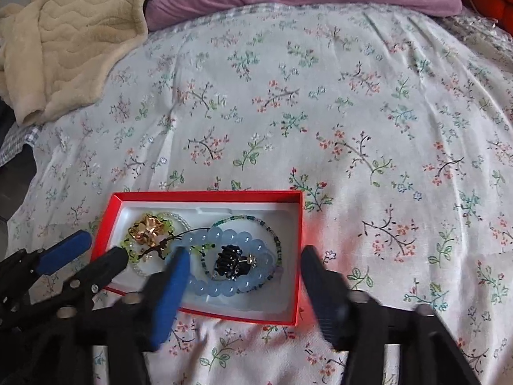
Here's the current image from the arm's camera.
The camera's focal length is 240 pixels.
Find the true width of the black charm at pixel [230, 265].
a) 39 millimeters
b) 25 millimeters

b

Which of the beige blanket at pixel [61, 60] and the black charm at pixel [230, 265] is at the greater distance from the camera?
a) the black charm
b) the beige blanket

b

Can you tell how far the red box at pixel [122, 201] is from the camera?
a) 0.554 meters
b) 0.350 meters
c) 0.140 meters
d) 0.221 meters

d

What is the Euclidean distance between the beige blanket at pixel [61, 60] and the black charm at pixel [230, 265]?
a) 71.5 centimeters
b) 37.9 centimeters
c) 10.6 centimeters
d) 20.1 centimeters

a

